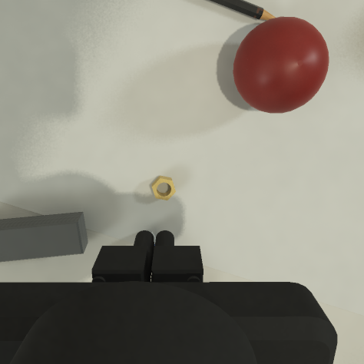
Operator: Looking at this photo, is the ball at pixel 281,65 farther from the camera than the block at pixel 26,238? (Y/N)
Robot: N
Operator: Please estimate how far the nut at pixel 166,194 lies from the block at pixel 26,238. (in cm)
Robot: The segment joining the nut at pixel 166,194 and the block at pixel 26,238 has a length of 10.5 cm.
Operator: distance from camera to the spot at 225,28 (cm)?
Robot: In camera coordinates, the spot at 225,28 has a depth of 21.1 cm.
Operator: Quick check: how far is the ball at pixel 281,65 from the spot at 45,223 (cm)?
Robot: The estimated distance from the spot at 45,223 to the ball at pixel 281,65 is 18.5 cm.
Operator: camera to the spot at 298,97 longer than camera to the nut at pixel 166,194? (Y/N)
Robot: N
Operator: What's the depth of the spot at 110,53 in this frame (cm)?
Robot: The distance from the camera to the spot at 110,53 comes out to 20.7 cm.
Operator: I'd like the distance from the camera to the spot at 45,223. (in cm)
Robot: In camera coordinates, the spot at 45,223 has a depth of 21.7 cm.
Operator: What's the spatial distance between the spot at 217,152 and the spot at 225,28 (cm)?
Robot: Measured in 3D, the distance from the spot at 217,152 to the spot at 225,28 is 8.7 cm.
